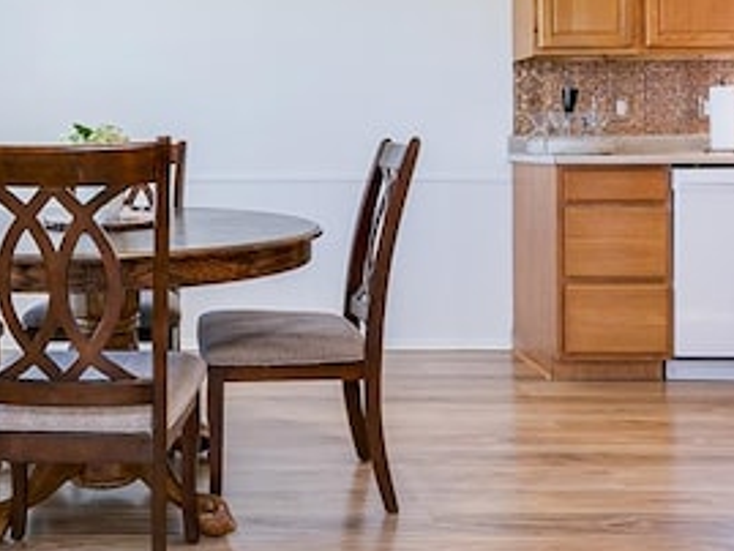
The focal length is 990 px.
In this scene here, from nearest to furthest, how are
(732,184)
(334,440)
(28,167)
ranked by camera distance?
(28,167) → (334,440) → (732,184)

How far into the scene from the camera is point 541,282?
4.29m

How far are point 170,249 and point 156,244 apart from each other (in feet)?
0.67

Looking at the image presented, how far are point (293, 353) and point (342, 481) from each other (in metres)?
0.52

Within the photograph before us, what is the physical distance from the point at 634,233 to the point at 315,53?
5.10 ft

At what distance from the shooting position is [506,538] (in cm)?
250

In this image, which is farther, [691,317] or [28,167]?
[691,317]

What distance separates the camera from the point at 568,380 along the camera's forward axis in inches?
164

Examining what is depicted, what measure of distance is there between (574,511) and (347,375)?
0.68 m

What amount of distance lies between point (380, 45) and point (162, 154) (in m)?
2.96

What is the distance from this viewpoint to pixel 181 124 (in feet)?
14.5

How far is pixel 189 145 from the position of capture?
4429 mm

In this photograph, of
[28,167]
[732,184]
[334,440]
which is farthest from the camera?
[732,184]

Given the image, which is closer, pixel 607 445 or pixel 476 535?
pixel 476 535

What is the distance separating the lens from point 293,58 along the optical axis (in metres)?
4.46

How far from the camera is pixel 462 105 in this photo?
15.0ft

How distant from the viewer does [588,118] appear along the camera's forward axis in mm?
4593

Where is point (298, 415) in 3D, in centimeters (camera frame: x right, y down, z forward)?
(-24, 47, 349)

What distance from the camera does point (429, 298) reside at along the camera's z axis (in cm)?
467

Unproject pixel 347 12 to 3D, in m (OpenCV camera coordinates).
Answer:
(-0.09, -1.20, 4.45)

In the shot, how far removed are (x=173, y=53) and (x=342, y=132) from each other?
0.86 metres

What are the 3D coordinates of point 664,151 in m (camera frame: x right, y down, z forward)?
(1.27, -0.55, 4.52)

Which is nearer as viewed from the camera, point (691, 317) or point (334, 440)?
point (334, 440)
